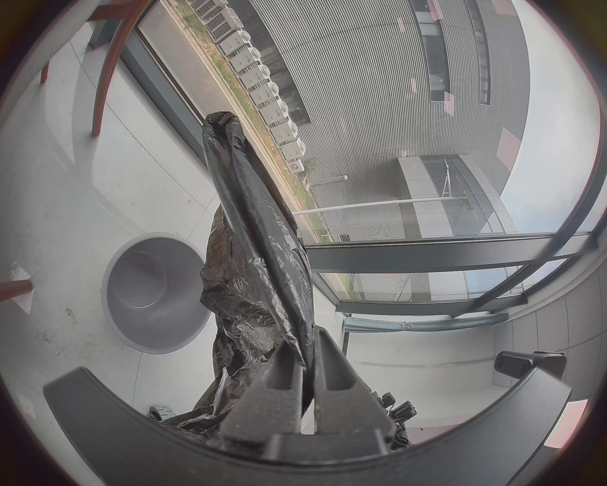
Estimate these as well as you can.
Checking: how far is point (197, 180) from my camera right now? Measure in cm. 52.8
From where the camera is, is point (378, 160) the more distant one compared to point (361, 341)? Answer yes or no. No
Based on this photo, what's the distance between point (378, 160) and point (386, 267)? Measure in cm. 54.3
How far does the camera sit from point (356, 349)? Measure in cm. 274.5
What is the depth value of point (386, 267)? Measure in cm. 83.2
What's the distance to point (351, 336) from the camera position? Measure in cm. 288.7
In the actual world, point (351, 336) is how far from point (197, 180)? Measure in cm. 340.0
